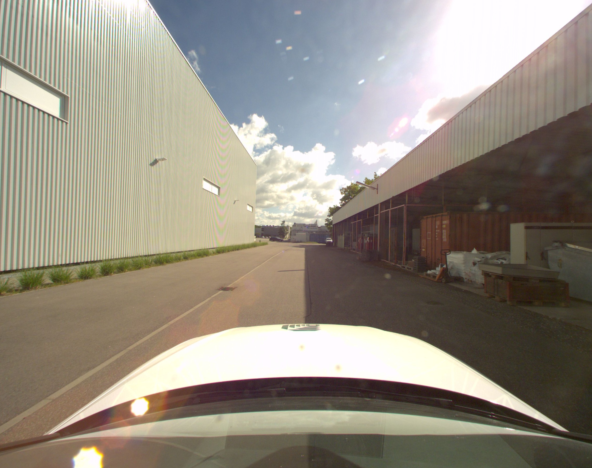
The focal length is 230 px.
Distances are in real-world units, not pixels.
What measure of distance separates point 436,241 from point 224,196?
2229 centimetres

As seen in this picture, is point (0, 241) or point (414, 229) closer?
point (0, 241)

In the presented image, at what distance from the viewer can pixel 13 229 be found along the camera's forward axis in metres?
7.46

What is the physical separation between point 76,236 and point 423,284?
13352 millimetres

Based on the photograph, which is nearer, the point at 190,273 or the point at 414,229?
the point at 190,273

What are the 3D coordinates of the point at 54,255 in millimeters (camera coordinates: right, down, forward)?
(-9021, 800, 8712)

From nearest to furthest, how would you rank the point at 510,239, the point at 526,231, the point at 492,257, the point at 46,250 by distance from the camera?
1. the point at 526,231
2. the point at 510,239
3. the point at 492,257
4. the point at 46,250

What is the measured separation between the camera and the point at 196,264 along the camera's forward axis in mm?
12405

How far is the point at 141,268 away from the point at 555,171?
65.4 feet

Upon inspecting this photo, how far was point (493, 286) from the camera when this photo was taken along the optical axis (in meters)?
5.75

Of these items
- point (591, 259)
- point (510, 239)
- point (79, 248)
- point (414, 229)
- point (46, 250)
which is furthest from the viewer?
point (414, 229)

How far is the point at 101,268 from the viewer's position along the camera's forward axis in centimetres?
807

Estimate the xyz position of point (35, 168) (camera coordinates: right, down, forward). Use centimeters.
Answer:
(-894, -222, 805)

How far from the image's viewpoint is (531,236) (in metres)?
6.54

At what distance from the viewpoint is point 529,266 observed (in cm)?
596

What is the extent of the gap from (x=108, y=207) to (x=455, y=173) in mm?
17202

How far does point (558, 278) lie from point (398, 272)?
4.87 meters

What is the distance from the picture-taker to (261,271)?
10787 mm

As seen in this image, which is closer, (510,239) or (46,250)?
(510,239)

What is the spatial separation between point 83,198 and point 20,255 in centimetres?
301

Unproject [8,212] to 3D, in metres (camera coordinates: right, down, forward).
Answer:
(-9.03, -0.66, 7.36)

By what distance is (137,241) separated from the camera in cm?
1298

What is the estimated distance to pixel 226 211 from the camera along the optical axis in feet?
89.7
